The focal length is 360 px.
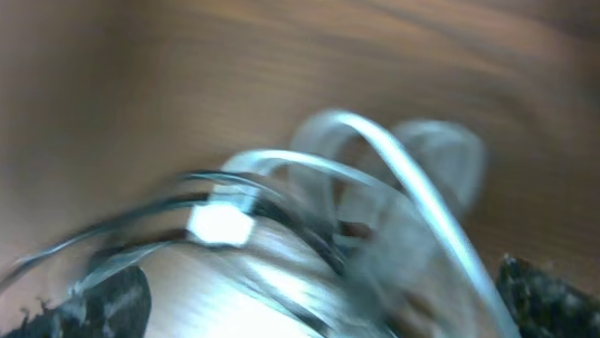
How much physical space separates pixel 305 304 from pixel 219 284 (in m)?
0.042

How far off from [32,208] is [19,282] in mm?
42

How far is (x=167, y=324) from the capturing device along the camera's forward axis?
0.176m

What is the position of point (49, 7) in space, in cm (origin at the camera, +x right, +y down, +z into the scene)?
(-15.2, -9.8, 22.5)

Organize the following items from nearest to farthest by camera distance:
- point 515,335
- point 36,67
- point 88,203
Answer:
point 515,335 → point 88,203 → point 36,67

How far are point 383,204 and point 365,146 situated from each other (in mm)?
26

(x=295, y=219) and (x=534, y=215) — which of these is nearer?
(x=534, y=215)

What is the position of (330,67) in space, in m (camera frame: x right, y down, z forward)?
(0.014, -0.046, 0.164)

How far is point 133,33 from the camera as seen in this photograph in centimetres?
20.2

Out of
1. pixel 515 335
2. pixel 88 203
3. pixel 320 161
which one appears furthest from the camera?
pixel 88 203

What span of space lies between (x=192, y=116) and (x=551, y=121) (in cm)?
15.8

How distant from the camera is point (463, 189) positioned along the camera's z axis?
0.463 ft

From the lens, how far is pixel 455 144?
5.66 inches

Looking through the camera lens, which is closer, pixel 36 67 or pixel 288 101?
pixel 288 101

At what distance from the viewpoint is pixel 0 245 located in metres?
0.215

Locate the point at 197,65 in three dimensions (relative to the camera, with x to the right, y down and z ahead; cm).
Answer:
(-5.2, -5.3, 18.7)

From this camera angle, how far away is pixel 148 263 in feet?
0.599

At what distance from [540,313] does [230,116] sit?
144 mm

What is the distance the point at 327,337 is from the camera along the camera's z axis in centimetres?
15.1

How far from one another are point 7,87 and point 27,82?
0.66 inches

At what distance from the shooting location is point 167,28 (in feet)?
0.641

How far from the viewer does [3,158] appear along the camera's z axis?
22.2 centimetres
